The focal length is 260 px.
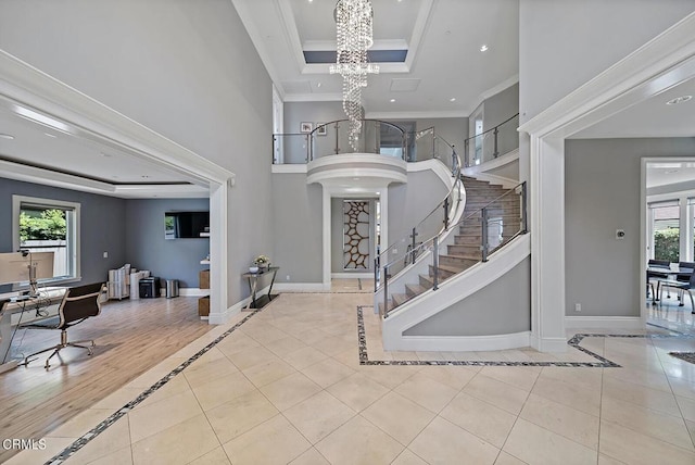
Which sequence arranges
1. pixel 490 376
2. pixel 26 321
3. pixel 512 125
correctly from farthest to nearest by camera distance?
1. pixel 512 125
2. pixel 26 321
3. pixel 490 376

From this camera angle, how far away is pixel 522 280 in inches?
141

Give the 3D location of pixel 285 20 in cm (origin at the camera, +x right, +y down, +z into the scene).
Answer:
(-140, -477, 581)

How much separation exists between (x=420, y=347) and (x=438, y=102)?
8.37 meters

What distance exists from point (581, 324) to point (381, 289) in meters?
3.42

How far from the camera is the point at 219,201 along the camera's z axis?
474cm

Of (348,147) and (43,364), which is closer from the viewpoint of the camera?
(43,364)

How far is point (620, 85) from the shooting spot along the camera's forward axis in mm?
2381

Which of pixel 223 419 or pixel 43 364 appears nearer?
pixel 223 419

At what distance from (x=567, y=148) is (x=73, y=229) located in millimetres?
10502

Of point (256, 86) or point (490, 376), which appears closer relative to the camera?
point (490, 376)

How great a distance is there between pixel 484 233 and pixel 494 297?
35.3 inches

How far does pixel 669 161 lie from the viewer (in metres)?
4.39

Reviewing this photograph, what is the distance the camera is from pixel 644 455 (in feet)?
6.11

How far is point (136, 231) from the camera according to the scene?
735 cm

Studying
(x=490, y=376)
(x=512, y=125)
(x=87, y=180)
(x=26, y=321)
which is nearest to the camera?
(x=490, y=376)

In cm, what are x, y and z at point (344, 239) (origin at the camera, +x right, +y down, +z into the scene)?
(-10, 26, 969)

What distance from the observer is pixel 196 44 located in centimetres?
396

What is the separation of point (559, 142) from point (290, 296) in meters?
6.20

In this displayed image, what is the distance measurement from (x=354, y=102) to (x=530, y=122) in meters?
5.05

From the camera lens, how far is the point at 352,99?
800 cm

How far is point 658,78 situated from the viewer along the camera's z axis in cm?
212

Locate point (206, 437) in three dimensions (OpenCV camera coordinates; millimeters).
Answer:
(-1108, 1612, 2035)
